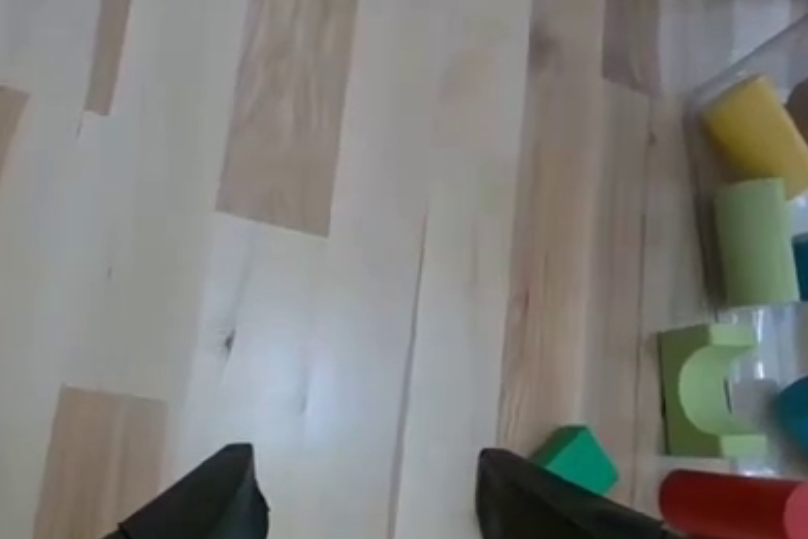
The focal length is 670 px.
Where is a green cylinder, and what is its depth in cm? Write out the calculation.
Pixel: (755, 234)
Opposite edges: (748, 183), (763, 304)
Span in the image = √((763 - 748)² + (304 - 183)²) = 122 px
Physical span ≈ 5.9 cm
Distance from the camera = focal length · physical span / span in the image = 670 · 5.9 / 122 = 32.4 cm
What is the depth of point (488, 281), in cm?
29.3
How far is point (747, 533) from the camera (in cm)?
27.6
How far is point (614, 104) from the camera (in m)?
0.33
